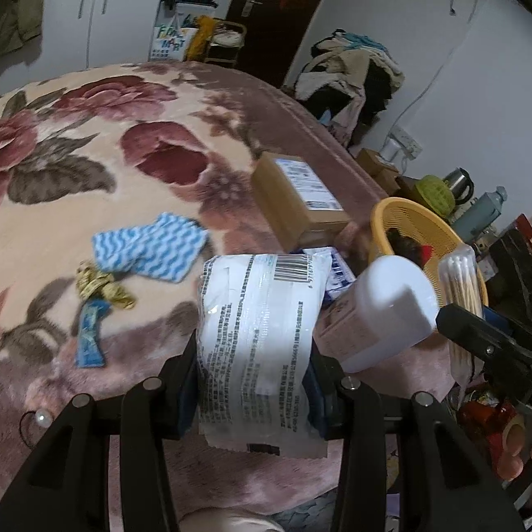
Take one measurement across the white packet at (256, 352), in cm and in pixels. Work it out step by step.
Physical size ≈ 4.3 cm
Opposite edges: (197, 351), (309, 354)
Apparent size = sqrt((309 - 197)^2 + (354 - 351)^2) = 112 px
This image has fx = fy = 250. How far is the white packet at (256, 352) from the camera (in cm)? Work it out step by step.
Distance from the camera = focal length * physical size / apparent size = 250 * 4.3 / 112 = 9.6 cm
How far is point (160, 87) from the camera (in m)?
0.59
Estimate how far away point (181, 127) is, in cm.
47.3
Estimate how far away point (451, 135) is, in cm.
100.0
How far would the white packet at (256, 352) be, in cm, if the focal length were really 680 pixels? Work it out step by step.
Distance from the camera = focal length * physical size / apparent size = 680 * 4.3 / 112 = 26.1 cm
